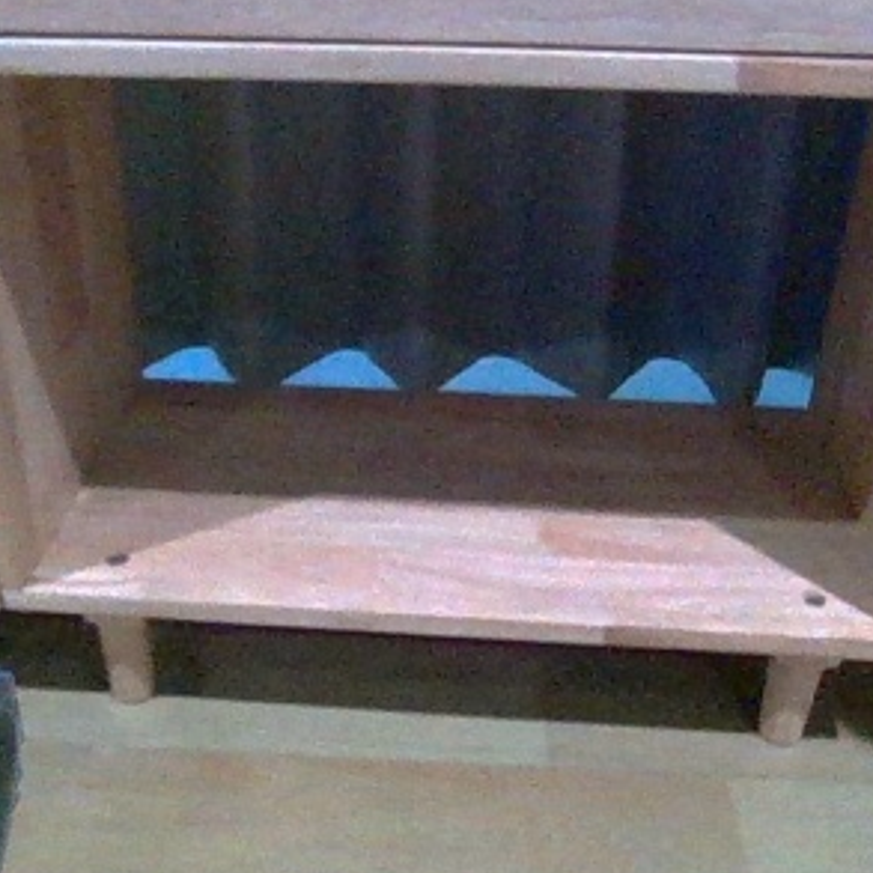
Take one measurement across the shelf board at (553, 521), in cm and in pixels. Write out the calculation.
Real size ≈ 54.9 cm
Endpoints: (78, 495), (858, 538)
Size in pixels = √((858 - 78)² + (538 - 495)²) = 781 px
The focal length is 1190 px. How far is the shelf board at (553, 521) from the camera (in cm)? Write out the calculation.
Distance from the camera = focal length · real size / size in pixels = 1190 · 54.9 / 781 = 83.7 cm
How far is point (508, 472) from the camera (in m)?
0.89
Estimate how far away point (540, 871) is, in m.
0.72
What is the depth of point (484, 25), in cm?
53.5
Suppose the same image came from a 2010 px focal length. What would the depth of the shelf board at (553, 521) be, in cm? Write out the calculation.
Distance from the camera = focal length · real size / size in pixels = 2010 · 54.9 / 781 = 141.3 cm
